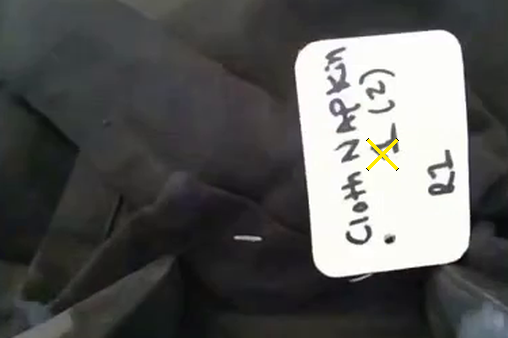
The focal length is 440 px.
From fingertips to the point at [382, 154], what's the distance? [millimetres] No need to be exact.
40mm
